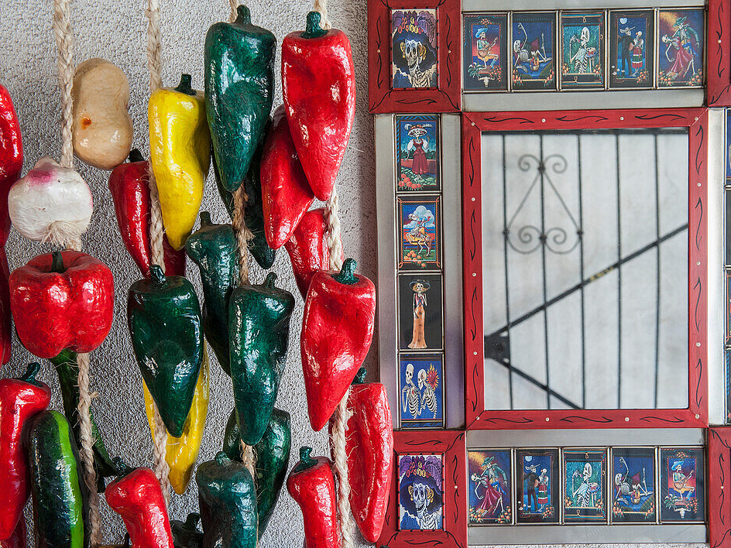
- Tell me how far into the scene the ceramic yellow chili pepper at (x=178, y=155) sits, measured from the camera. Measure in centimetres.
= 48.4
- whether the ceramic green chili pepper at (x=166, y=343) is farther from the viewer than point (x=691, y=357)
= no
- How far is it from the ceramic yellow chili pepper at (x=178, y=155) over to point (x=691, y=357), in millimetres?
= 513
